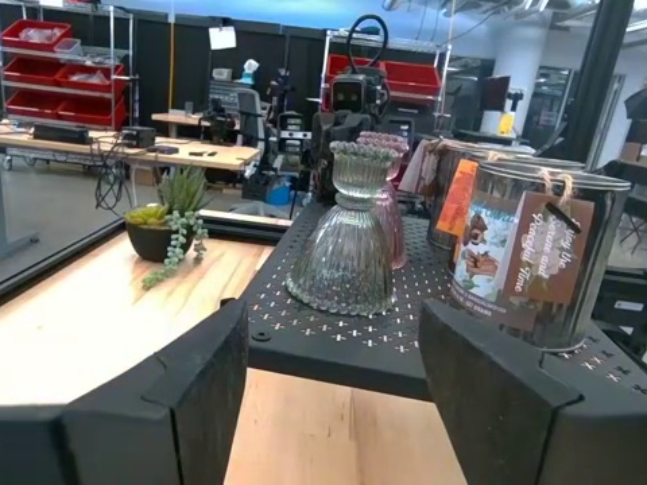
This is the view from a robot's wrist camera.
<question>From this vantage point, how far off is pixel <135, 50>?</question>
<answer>The depth is 4.520 m.</answer>
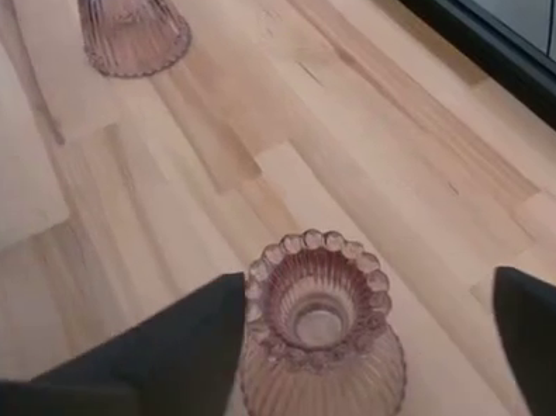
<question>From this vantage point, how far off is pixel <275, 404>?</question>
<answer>The depth is 0.185 m.</answer>
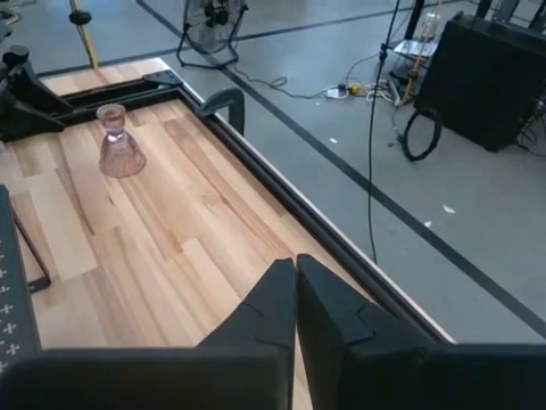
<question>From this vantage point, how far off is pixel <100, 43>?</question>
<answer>The depth is 2.845 m.</answer>
